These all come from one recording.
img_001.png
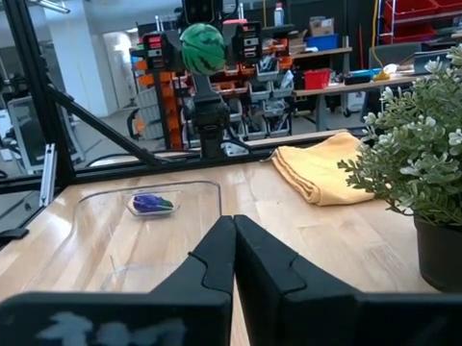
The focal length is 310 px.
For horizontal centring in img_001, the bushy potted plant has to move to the left.
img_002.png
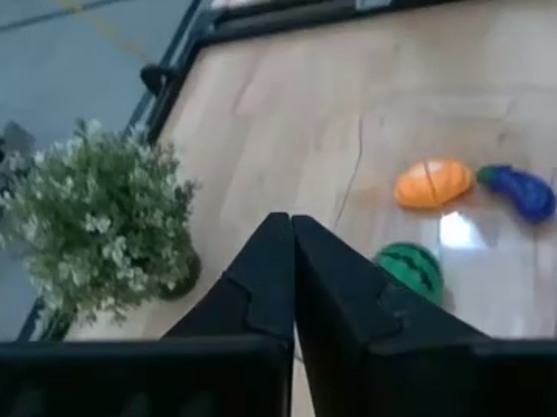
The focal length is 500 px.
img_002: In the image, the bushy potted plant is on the left.
